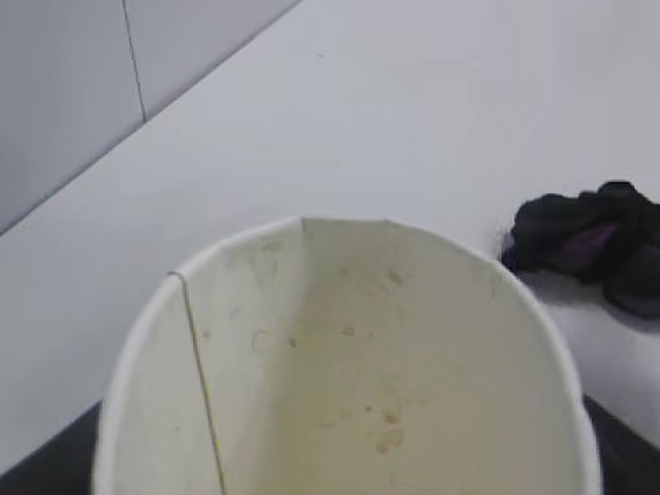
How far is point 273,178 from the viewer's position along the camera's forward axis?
43.5 centimetres

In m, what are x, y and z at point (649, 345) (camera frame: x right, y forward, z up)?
(0.153, 0.339, -0.047)

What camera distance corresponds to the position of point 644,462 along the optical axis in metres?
0.09

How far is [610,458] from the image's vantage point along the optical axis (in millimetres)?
91

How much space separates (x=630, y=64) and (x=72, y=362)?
1.425ft

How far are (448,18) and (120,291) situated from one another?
36.4 cm

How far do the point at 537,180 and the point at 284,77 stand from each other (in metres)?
0.20

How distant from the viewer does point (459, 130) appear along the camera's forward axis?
0.47m

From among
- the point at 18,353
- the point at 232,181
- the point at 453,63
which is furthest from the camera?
the point at 453,63

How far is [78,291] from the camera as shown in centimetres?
37.4

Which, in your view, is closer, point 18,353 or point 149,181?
point 18,353

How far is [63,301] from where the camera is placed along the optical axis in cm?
36.9

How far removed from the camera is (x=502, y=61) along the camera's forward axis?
1.752 feet

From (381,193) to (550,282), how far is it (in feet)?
0.37

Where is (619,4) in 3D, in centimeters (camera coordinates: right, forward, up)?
(24.3, 60.4, 20.4)

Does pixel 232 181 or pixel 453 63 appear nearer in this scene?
pixel 232 181

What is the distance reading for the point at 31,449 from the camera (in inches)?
12.17

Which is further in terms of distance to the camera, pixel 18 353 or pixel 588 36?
pixel 588 36

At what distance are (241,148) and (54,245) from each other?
12.8 centimetres

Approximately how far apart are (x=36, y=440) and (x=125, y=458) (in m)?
0.23

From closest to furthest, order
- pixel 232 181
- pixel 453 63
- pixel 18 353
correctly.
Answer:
pixel 18 353 → pixel 232 181 → pixel 453 63

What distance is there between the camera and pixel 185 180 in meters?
0.44

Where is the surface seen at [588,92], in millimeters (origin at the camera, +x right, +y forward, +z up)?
(181, 501, 108)
